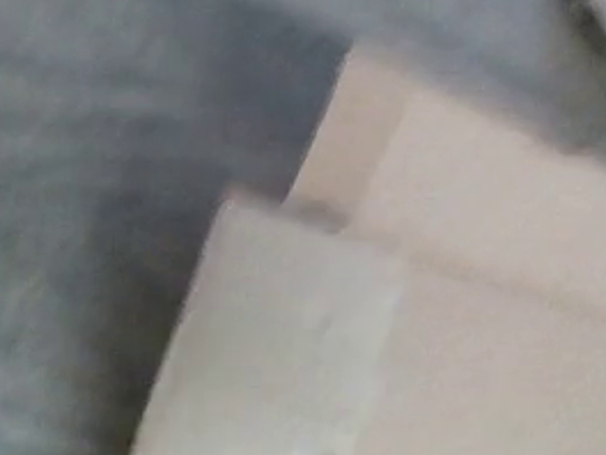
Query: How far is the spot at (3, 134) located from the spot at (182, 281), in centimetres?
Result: 6.6 centimetres
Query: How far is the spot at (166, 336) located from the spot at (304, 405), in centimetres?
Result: 6.4 centimetres
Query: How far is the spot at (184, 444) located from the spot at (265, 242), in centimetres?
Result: 4.9 centimetres
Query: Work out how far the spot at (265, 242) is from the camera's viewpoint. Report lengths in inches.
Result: 7.9 inches, roughly.
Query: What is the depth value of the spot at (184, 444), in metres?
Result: It's about 0.204 metres away.
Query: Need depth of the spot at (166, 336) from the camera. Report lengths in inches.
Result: I'd estimate 10.1 inches.
